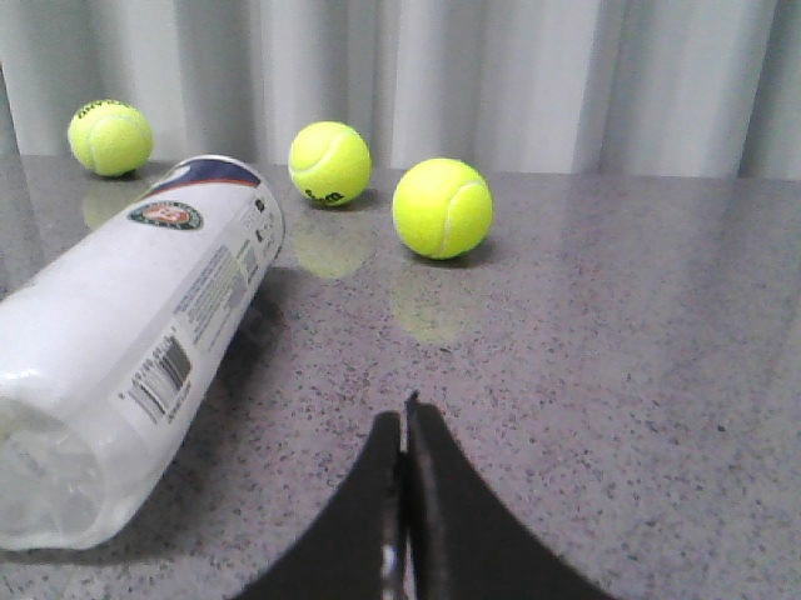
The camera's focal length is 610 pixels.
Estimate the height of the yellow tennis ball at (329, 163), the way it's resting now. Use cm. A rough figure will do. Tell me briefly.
It stands 6cm high.
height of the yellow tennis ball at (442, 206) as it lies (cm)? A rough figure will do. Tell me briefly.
It stands 6cm high.
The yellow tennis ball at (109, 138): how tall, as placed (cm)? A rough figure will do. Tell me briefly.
It stands 6cm high.
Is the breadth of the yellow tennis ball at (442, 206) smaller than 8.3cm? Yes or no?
Yes
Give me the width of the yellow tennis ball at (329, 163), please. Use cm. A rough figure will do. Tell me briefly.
About 7cm, judging by the image.
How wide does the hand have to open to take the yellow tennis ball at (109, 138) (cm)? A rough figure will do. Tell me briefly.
Something like 7cm.
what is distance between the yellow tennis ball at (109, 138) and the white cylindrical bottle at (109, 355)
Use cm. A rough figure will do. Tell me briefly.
Roughly 41cm.
